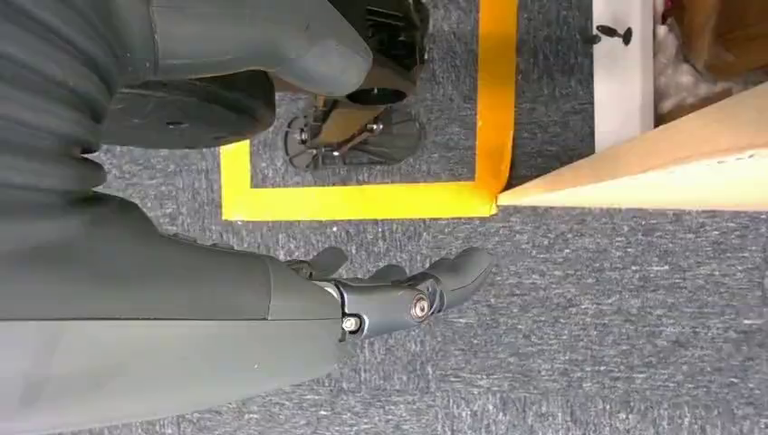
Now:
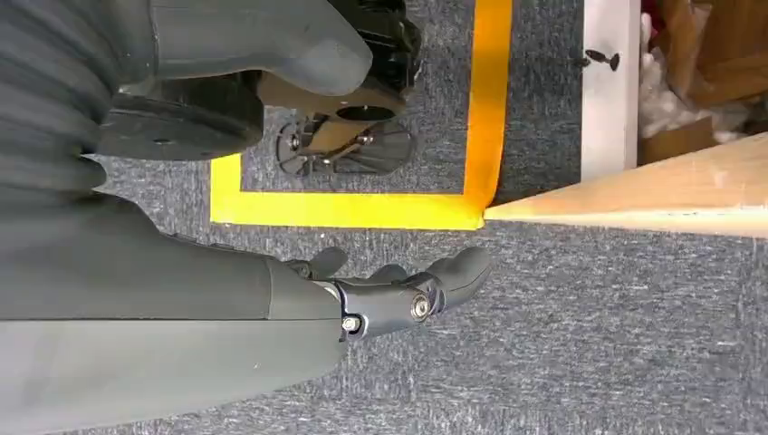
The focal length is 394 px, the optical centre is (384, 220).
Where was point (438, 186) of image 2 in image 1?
[449, 173]
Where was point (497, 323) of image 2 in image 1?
[515, 310]
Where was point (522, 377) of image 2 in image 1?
[542, 363]
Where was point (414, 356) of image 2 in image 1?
[432, 346]
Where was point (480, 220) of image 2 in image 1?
[493, 206]
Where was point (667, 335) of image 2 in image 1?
[691, 316]
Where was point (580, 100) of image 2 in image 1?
[591, 78]
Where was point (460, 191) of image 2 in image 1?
[472, 178]
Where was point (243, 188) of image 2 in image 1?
[253, 185]
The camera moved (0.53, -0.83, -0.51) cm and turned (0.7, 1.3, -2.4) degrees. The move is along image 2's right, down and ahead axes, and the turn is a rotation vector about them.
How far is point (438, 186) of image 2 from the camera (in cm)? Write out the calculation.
Match in image 1: (449, 173)
Lens distortion: small
Without the rotation = (449, 173) rotated by (-0.7, -1.3, 2.4) degrees = (442, 181)
Parallax in y = 181 − 186 = -5 px, too small to triangulate
Depth ≈ 68.3 cm
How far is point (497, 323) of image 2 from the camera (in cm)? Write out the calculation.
Match in image 1: (515, 310)
Lens distortion: small
Without the rotation = (515, 310) rotated by (-0.7, -1.3, 2.4) degrees = (502, 320)
Parallax in x = 502 − 497 = 5 px, too small to triangulate
Depth ≈ 66.7 cm
